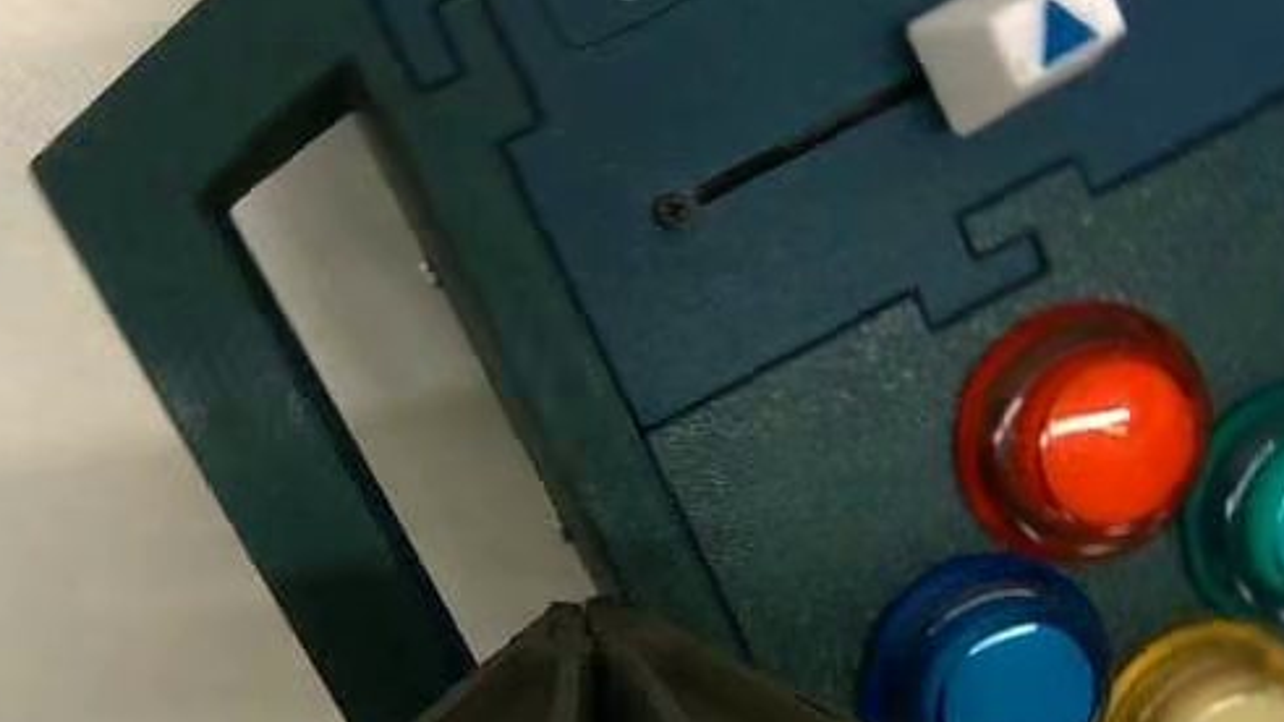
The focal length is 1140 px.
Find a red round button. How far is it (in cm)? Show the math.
Position in the image: (1081, 432)
Opposite edges: (1083, 304), (1083, 555)
Span in pixels = 555 − 304 = 251 px
Real span ≈ 3.1 cm
Distance from the camera = focal length × real span ÷ span in pixels = 1140 × 3.1 ÷ 251 = 14.1 cm
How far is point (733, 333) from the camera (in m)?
0.14
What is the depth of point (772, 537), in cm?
14.0
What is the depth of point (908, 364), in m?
0.14
